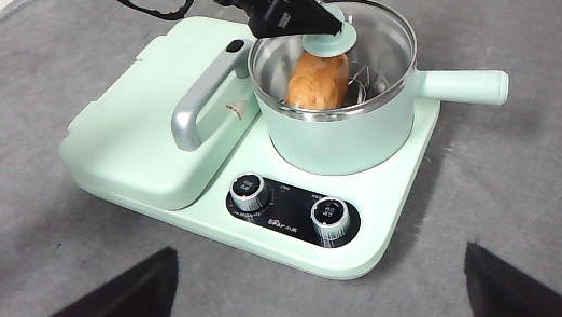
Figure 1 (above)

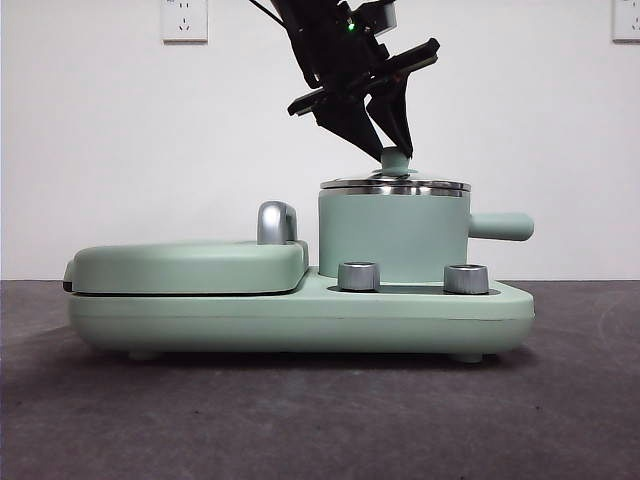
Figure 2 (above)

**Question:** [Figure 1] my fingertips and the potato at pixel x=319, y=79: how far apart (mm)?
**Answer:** 330

